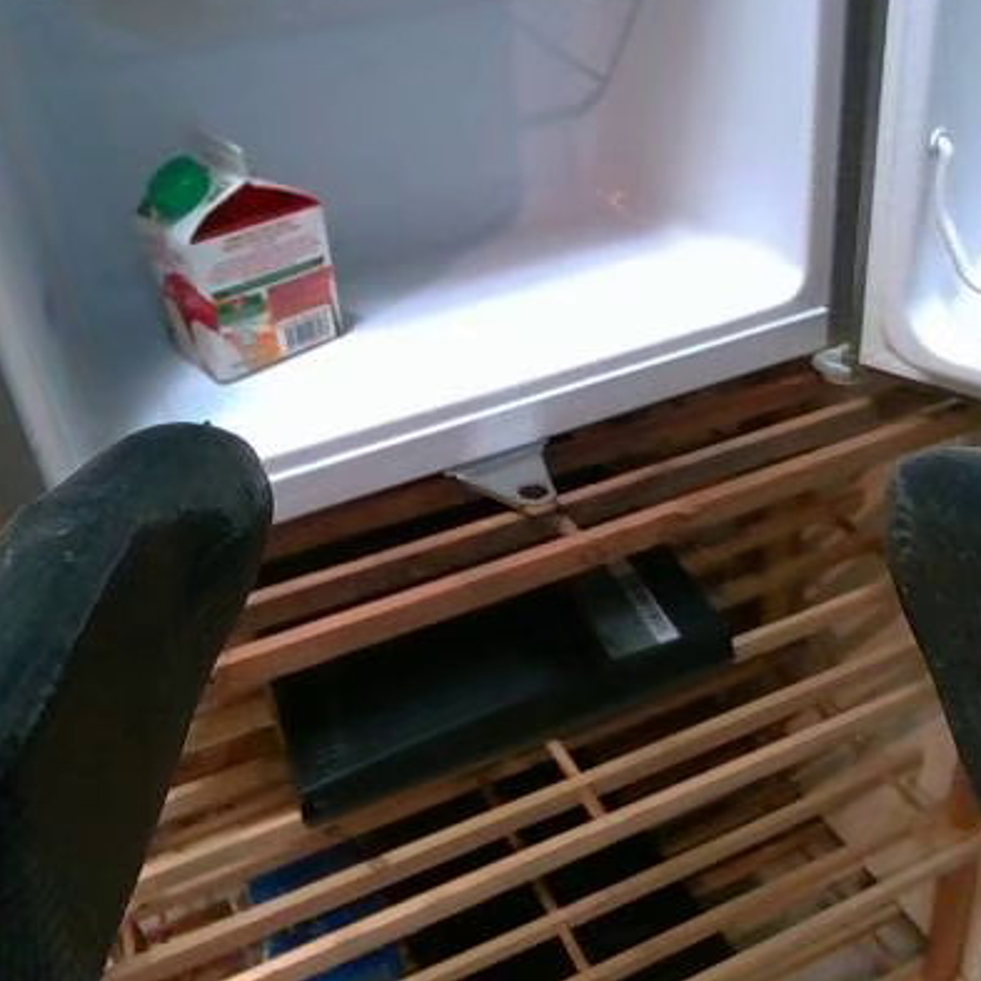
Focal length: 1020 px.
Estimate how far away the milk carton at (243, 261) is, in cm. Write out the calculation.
True size ≈ 10.6 cm
Edge pixels: (207, 141), (274, 363)
Apparent size = √((274 − 207)² + (363 − 141)²) = 232 px
Distance from the camera = focal length × true size / apparent size = 1020 × 10.6 / 232 = 46.6 cm
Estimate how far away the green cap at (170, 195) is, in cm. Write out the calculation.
True size ≈ 3.1 cm
Edge pixels: (152, 214), (200, 166)
Apparent size = √((200 − 152)² + (214 − 166)²) = 68 px
Distance from the camera = focal length × true size / apparent size = 1020 × 3.1 / 68 = 46.5 cm
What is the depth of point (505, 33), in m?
0.588
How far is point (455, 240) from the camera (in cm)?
61.0
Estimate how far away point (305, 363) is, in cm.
49.1
